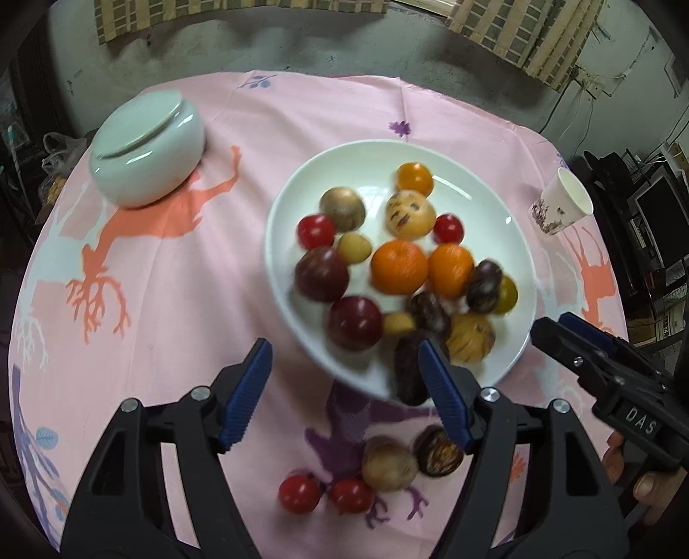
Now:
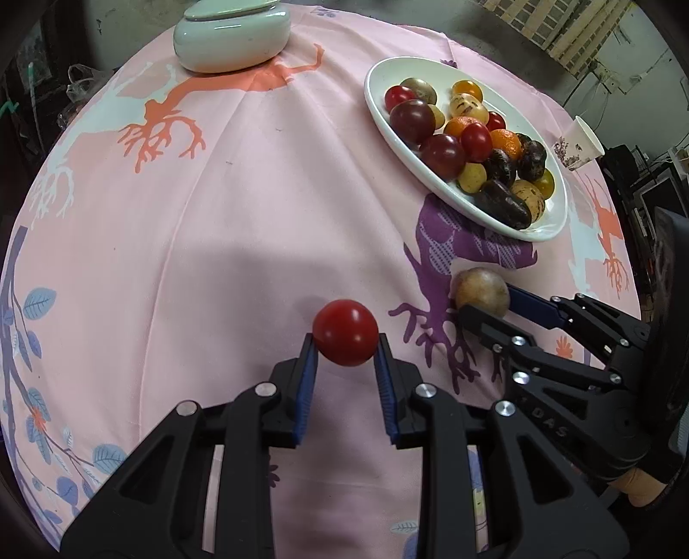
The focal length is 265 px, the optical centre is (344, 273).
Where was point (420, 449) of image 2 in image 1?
out of view
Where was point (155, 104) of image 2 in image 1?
[90, 252]
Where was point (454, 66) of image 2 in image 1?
[406, 130]
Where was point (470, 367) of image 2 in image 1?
[385, 513]
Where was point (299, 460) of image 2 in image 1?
out of view
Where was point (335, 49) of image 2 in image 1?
[257, 147]
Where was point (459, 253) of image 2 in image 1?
[376, 418]
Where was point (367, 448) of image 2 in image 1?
out of view
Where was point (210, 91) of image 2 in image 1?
[131, 239]
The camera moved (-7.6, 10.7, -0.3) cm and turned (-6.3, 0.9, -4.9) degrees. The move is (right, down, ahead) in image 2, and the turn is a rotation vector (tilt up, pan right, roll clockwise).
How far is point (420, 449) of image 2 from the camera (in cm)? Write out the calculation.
In image 1: out of view, so can't triangulate
Depth ~ 14.3 cm
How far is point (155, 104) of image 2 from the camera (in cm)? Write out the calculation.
In image 1: (90, 252)
Lens distortion: too large to triangulate
Depth ~ 17.3 cm
